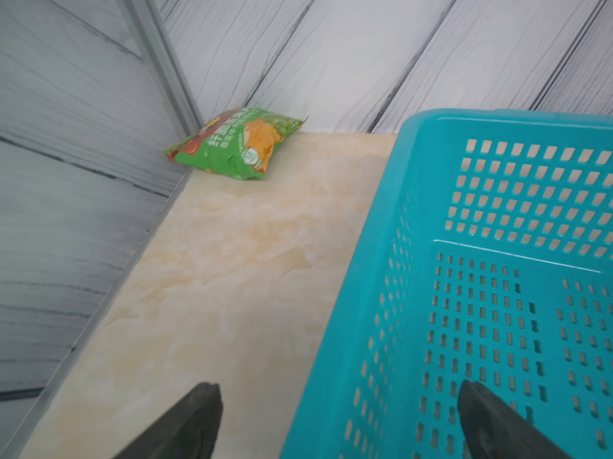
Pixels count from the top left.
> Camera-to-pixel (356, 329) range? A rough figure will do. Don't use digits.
ten centimetres
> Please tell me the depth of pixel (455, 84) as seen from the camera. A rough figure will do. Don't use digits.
thirty-two centimetres
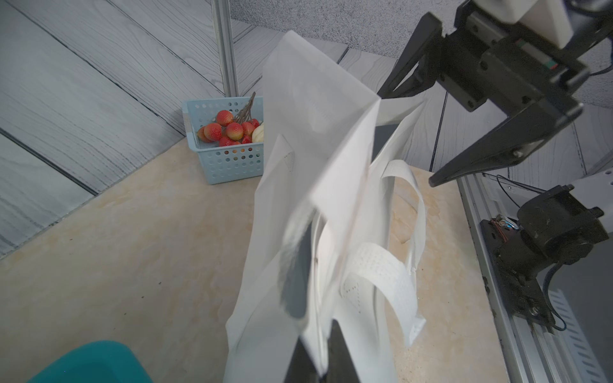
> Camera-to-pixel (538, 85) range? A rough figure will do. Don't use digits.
thirteen centimetres
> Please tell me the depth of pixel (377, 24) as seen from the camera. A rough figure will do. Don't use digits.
fifty centimetres
